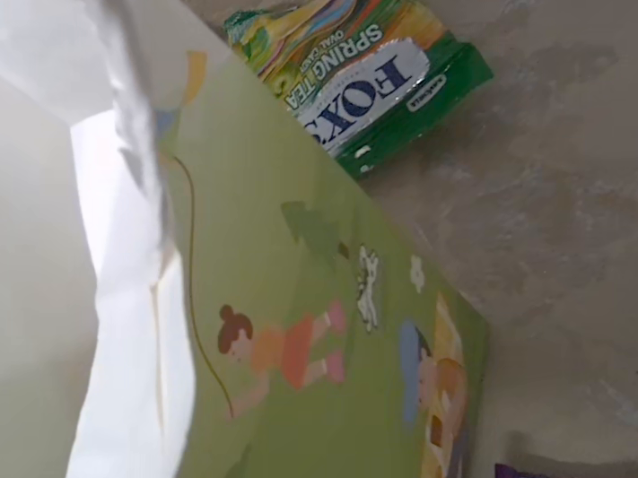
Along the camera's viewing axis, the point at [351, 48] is 14.8 in out.
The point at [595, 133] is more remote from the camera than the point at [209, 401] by 8.8 in.
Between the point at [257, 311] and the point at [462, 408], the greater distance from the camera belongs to the point at [462, 408].
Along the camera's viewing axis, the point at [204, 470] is 4.5 in out.
